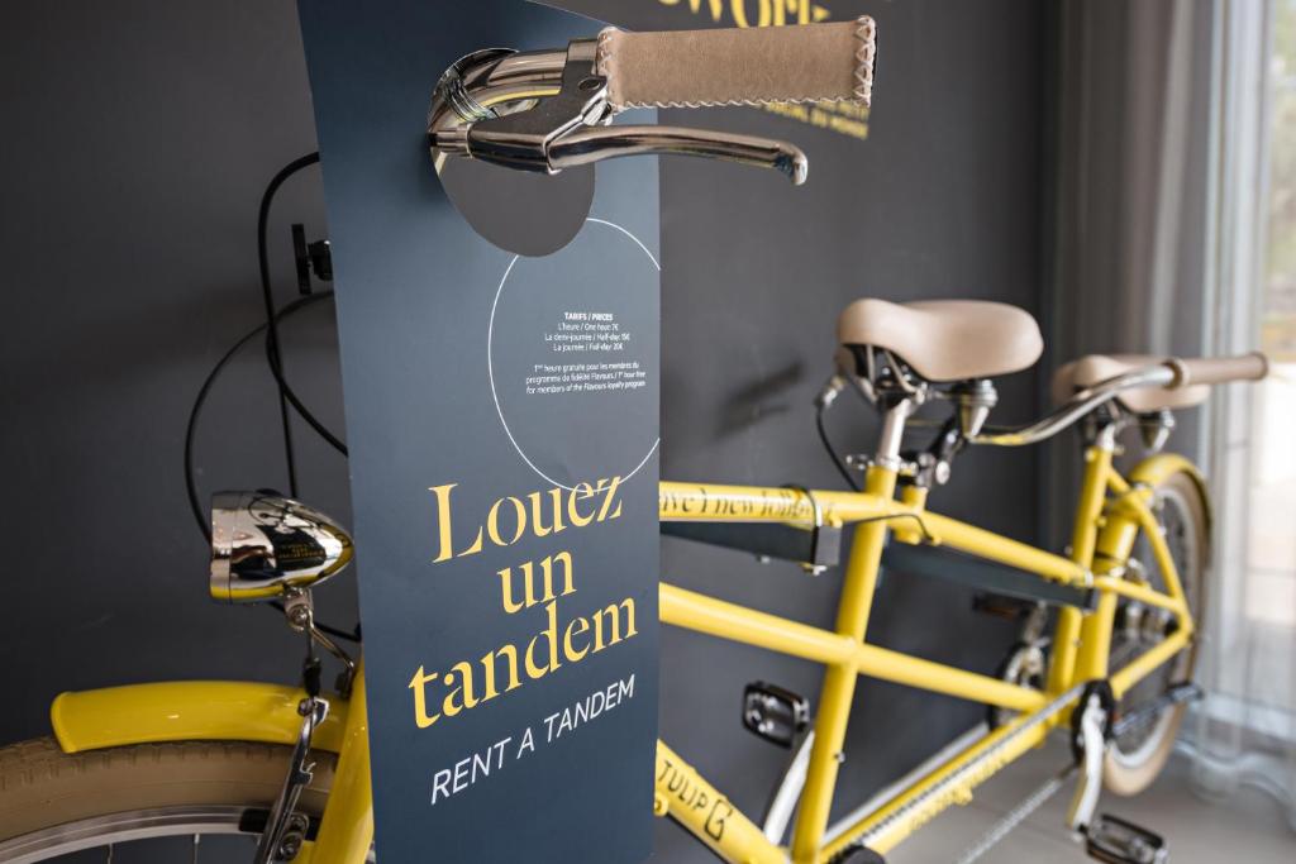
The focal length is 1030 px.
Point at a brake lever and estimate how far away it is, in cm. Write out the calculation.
Pixel: (568, 119)
Opposite edges: (433, 101), (806, 158)
Size in the image = √((806 − 433)² + (158 − 101)²) = 377 px
Actual size ≈ 19.8 cm
Depth = focal length × actual size / size in the image = 1030 × 19.8 / 377 = 54.1 cm
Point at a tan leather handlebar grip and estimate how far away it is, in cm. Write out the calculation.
Pixel: (738, 63)
Opposite edges: (598, 68), (872, 61)
Size in the image = √((872 − 598)² + (68 − 61)²) = 274 px
Actual size ≈ 13.4 cm
Depth = focal length × actual size / size in the image = 1030 × 13.4 / 274 = 50.4 cm
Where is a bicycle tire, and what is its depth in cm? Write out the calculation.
Pixel: (1183, 663)
Opposite edges: (1137, 793), (1199, 485)
Size in the image = √((1199 − 1137)² + (793 − 485)²) = 314 px
Actual size ≈ 61.8 cm
Depth = focal length × actual size / size in the image = 1030 × 61.8 / 314 = 202.7 cm
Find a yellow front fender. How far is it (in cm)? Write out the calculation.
Pixel: (190, 715)
Opposite edges: (49, 715), (344, 712)
Size in the image = √((344 − 49)² + (715 − 712)²) = 295 px
Actual size ≈ 21.3 cm
Depth = focal length × actual size / size in the image = 1030 × 21.3 / 295 = 74.4 cm
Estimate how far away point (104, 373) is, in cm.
91.6
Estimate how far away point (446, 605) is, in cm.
60.1
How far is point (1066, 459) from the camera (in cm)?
233.1
